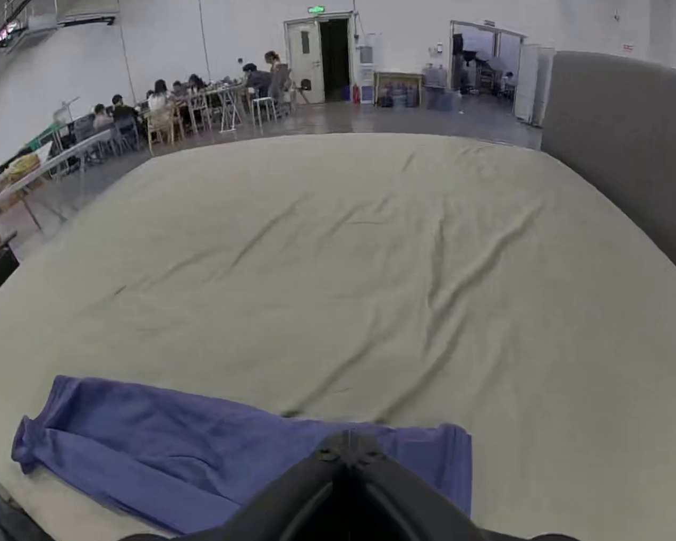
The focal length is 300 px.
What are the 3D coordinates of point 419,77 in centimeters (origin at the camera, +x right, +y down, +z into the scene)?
(163.7, -411.6, 545.4)

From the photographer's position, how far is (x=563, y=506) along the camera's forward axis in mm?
163

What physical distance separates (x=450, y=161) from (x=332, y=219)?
1.744ft

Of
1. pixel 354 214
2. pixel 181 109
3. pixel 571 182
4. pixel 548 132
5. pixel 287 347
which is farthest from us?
pixel 181 109

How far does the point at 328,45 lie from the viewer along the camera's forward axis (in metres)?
5.838

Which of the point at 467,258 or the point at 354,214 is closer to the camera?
the point at 467,258

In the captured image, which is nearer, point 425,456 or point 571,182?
point 425,456

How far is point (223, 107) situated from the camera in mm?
4666

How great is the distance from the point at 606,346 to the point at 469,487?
0.294 m

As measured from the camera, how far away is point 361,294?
406 mm

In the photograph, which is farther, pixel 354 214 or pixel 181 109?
pixel 181 109

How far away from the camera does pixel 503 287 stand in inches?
15.86

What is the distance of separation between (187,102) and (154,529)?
620.8 cm

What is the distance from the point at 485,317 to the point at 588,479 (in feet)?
0.777

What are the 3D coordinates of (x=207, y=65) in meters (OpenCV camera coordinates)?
(-3.180, -5.130, 5.968)

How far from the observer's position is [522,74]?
16.524 feet

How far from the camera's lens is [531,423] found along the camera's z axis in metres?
0.238

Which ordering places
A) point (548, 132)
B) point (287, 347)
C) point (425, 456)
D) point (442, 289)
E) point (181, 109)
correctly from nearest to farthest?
point (425, 456) < point (287, 347) < point (442, 289) < point (548, 132) < point (181, 109)

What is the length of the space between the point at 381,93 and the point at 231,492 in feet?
22.641

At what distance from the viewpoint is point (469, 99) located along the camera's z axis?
6542 mm

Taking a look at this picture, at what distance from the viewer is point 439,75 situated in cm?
539.8

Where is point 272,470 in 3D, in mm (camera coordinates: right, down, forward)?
(-49, 140, 180)

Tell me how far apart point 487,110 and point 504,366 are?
7.678m
